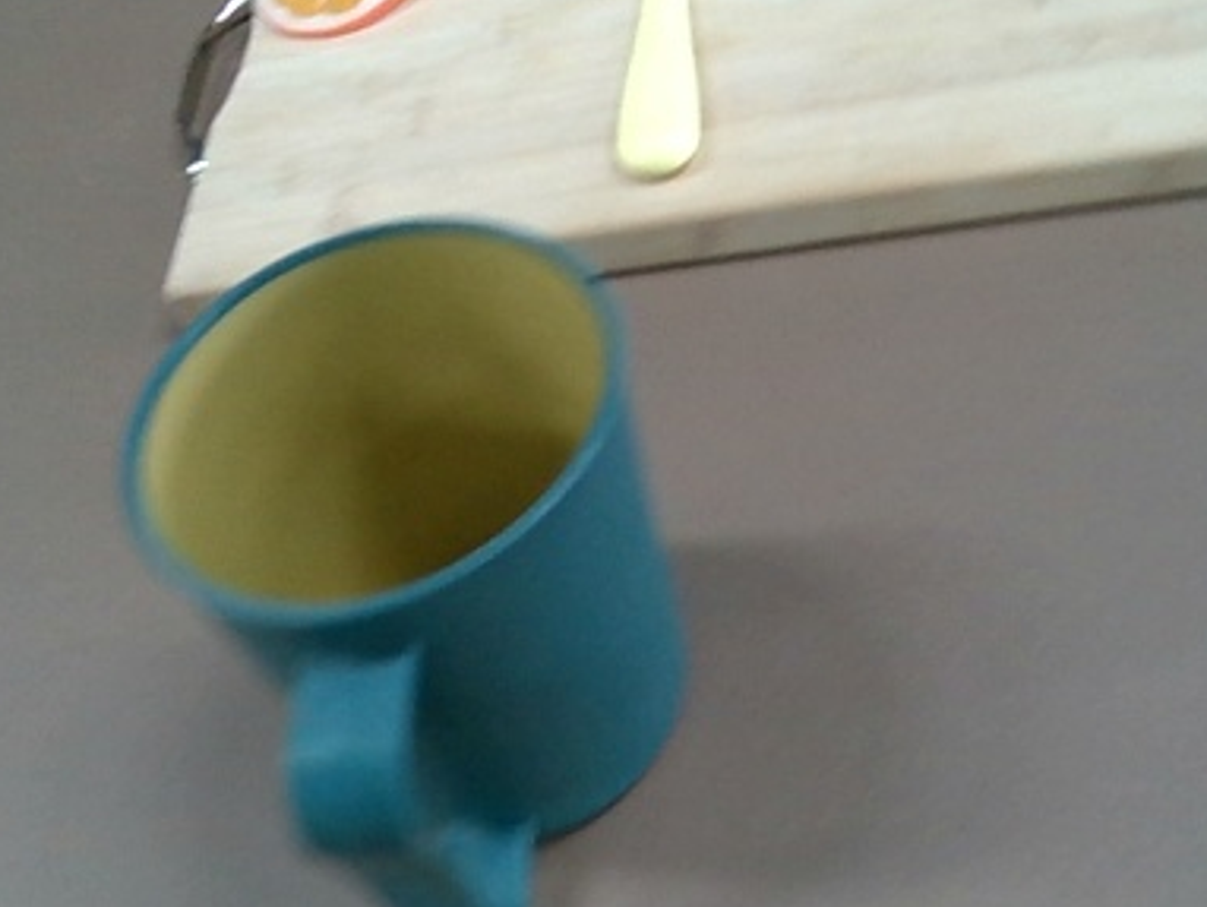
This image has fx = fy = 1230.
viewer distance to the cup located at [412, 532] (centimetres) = 27.4
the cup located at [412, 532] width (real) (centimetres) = 6.5
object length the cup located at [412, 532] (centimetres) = 12.0
